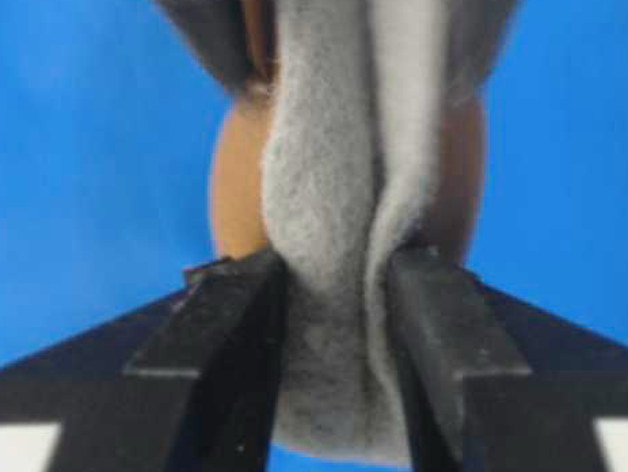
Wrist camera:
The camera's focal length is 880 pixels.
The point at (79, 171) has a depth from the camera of 0.338 metres.
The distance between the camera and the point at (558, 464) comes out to 0.070 metres.
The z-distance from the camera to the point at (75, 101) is 0.348 metres.
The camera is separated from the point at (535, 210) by 0.300 metres.
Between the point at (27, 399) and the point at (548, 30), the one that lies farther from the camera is the point at (548, 30).
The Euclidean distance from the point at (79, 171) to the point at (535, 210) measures 0.170 metres.
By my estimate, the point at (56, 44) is 0.359 metres from the camera.
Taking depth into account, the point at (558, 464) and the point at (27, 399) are 0.046 metres apart.
